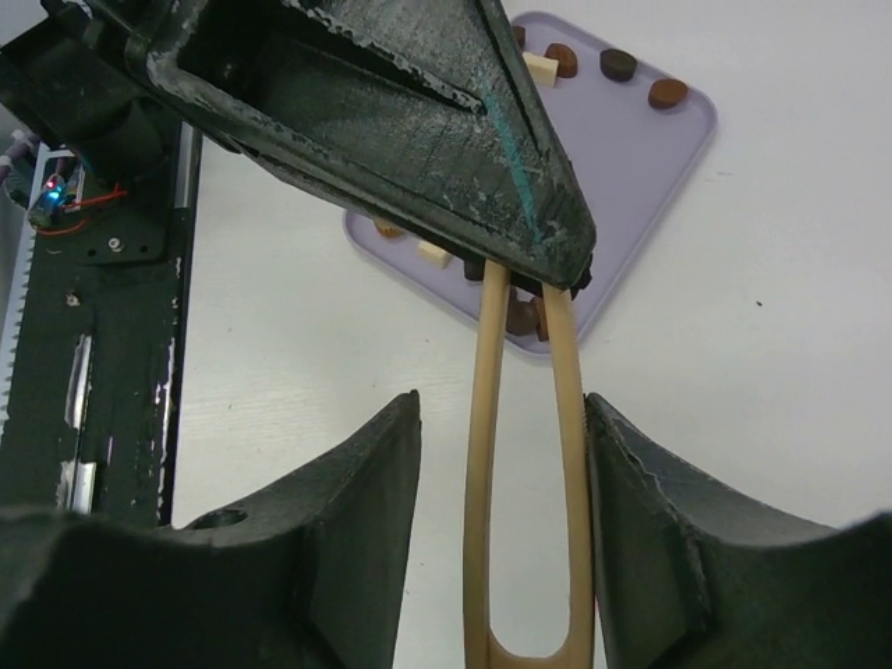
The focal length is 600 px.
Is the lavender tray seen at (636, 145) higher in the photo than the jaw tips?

yes

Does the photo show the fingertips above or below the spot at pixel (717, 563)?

above

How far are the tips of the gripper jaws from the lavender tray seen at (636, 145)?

approximately 0.448 m

